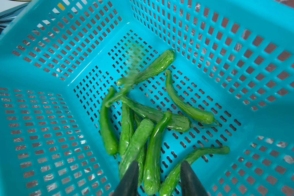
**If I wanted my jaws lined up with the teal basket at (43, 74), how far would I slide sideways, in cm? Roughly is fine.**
left: 21

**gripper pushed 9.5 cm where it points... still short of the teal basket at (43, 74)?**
yes

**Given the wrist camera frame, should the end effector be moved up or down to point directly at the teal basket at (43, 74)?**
up

